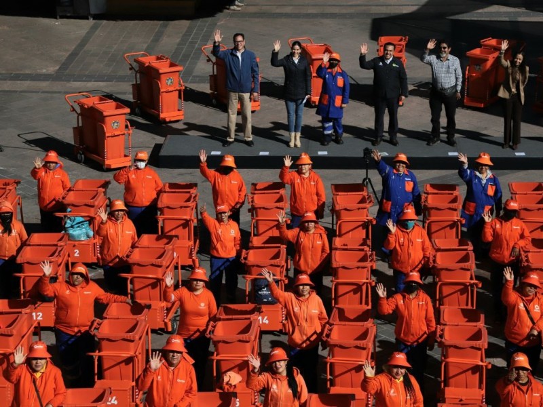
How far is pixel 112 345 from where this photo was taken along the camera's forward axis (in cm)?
1358

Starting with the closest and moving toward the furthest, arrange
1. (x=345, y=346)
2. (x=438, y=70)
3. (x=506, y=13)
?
1. (x=345, y=346)
2. (x=438, y=70)
3. (x=506, y=13)

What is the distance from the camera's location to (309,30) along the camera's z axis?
30641 millimetres

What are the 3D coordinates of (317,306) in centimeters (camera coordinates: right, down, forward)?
(61, 135, 1398)

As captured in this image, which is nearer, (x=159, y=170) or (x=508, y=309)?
(x=508, y=309)

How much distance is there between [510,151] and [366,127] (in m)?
3.46

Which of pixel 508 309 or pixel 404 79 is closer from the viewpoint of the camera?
pixel 508 309

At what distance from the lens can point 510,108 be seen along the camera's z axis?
21.5 metres

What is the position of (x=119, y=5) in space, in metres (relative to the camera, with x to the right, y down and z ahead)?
(-4.58, -5.94, 32.16)

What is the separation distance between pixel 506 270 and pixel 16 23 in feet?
69.8

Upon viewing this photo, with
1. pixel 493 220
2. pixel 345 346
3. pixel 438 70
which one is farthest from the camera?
pixel 438 70

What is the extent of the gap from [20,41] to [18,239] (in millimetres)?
14937

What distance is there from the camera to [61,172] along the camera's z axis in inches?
715

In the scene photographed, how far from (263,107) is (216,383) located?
12.3 m

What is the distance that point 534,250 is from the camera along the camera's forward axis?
15.7 metres

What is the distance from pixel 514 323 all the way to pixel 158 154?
33.4ft

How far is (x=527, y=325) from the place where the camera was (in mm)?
13977

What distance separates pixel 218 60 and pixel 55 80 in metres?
4.77

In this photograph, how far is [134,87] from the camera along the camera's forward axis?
2445 centimetres

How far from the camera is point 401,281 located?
52.3 feet

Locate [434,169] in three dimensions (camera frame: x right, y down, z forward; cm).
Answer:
(329, -68, 2164)

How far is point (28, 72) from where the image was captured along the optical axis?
27656 millimetres

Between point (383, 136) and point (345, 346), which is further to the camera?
point (383, 136)
